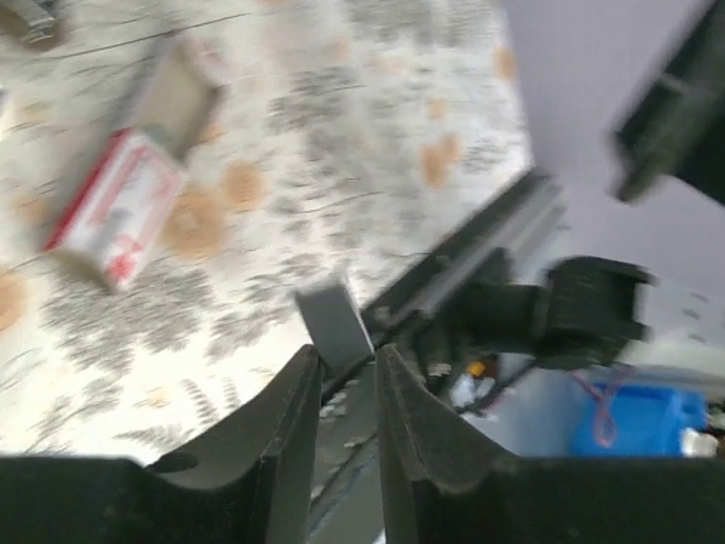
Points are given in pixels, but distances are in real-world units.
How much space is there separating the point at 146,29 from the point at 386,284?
0.785ft

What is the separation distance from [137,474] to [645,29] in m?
0.727

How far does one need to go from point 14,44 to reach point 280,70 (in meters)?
0.156

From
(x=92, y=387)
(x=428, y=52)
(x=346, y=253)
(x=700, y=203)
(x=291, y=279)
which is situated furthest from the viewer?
(x=700, y=203)

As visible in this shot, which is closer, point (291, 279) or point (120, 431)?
point (120, 431)

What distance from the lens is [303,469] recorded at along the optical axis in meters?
0.104

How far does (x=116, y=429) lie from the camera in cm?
25.6

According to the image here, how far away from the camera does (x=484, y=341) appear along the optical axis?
0.502m

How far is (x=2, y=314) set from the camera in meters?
0.221

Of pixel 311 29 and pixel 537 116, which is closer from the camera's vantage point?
pixel 311 29

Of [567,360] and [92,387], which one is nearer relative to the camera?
[92,387]

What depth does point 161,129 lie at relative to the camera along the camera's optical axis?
0.277m

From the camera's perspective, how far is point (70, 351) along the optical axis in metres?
0.242

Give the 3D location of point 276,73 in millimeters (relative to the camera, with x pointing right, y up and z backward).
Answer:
(-54, 124, -348)

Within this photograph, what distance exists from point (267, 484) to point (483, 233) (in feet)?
1.718

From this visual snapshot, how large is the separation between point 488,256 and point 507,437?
0.656 ft

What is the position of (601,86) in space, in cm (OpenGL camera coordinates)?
(28.6, 22.2, -66.7)

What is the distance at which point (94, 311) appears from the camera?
9.90 inches

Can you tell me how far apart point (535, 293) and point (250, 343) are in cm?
26.5

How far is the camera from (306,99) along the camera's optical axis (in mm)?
368

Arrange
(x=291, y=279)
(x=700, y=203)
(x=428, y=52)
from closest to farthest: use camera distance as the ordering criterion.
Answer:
(x=291, y=279)
(x=428, y=52)
(x=700, y=203)

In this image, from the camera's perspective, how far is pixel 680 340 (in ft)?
1.332

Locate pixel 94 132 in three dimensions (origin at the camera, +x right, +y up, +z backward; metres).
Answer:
(-0.123, 0.064, -0.255)
